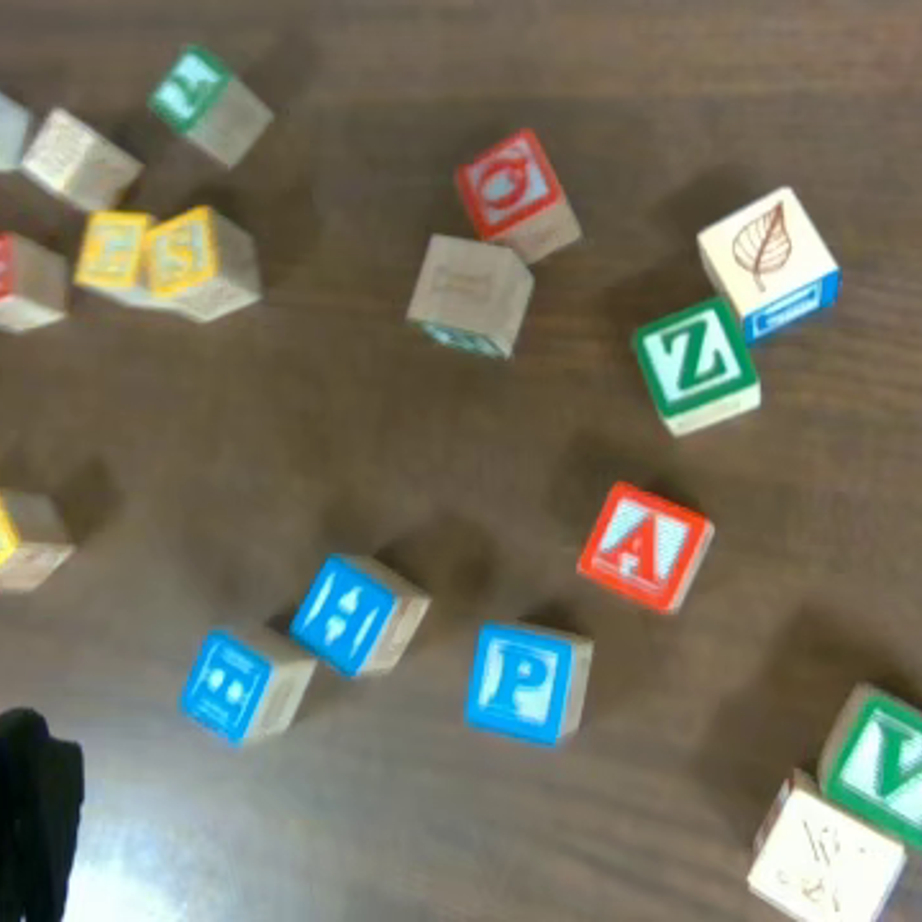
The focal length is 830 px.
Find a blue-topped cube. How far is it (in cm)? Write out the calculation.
Position in the image: (528, 679)
Edges: (516, 736), (540, 628)
Span in pixels = √((540 - 516)² + (736 - 628)²) = 111 px
True span ≈ 3.3 cm
Depth = focal length × true span / span in pixels = 830 × 3.3 / 111 = 24.7 cm
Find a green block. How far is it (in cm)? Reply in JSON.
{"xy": [879, 754], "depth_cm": 21.8}
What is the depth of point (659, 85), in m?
0.30
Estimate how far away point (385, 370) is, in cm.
32.2
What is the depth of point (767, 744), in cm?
25.5
